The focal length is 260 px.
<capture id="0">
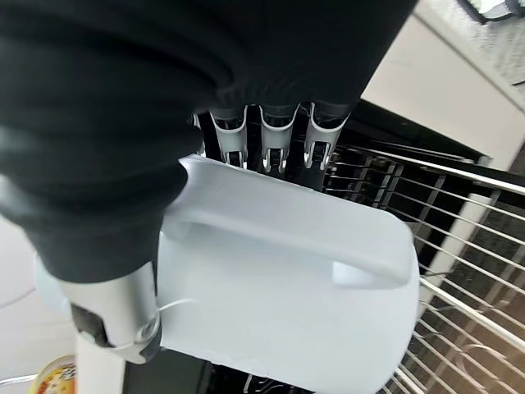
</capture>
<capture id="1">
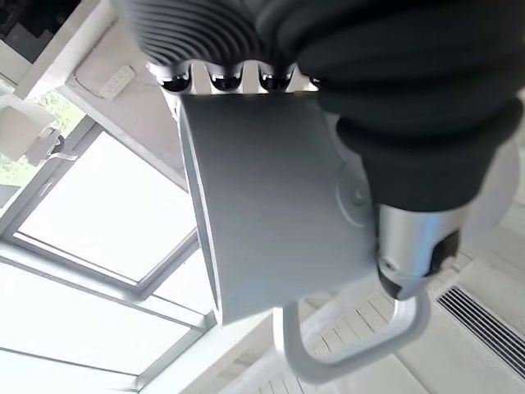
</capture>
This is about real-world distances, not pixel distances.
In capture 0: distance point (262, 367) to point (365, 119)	11.1 in
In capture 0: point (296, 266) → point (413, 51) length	11.8 in
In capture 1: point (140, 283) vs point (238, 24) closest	point (238, 24)
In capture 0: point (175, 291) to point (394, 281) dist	3.4 in
